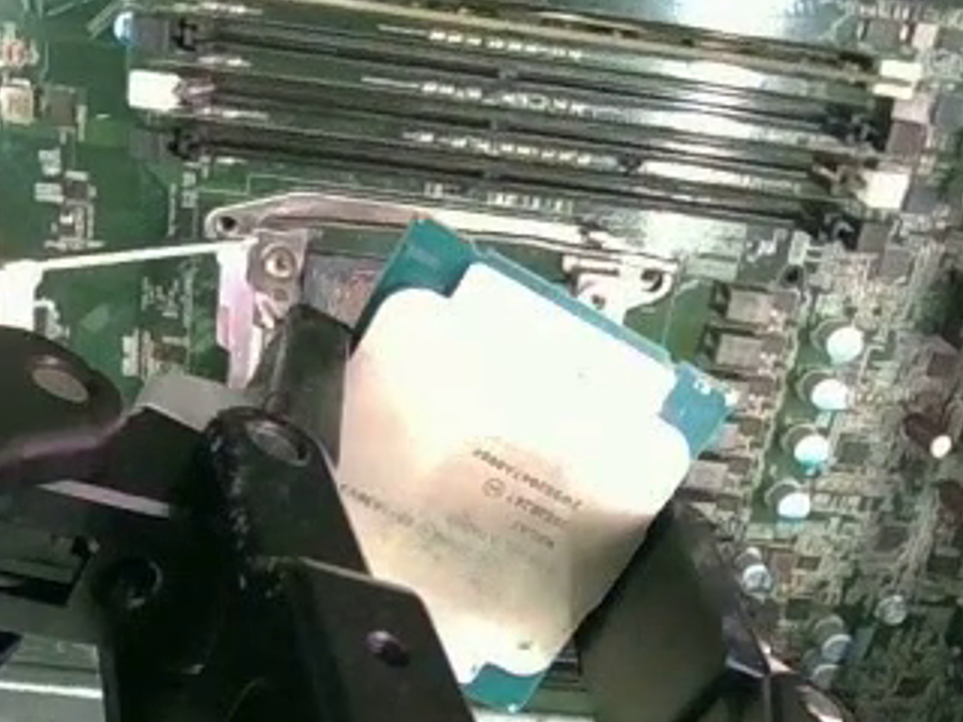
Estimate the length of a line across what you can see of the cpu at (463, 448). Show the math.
True size ≈ 4.3 cm
Edges: (347, 366), (627, 564)
Size in the image = √((627 - 347)² + (564 - 366)²) = 343 px
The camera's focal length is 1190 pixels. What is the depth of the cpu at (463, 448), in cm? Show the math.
Distance = focal length × true size / size in the image = 1190 × 4.3 / 343 = 14.9 cm
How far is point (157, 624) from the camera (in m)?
0.107
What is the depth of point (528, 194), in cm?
25.7
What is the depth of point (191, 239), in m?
0.261
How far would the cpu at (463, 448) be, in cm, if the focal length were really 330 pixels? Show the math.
Distance = focal length × true size / size in the image = 330 × 4.3 / 343 = 4.1 cm
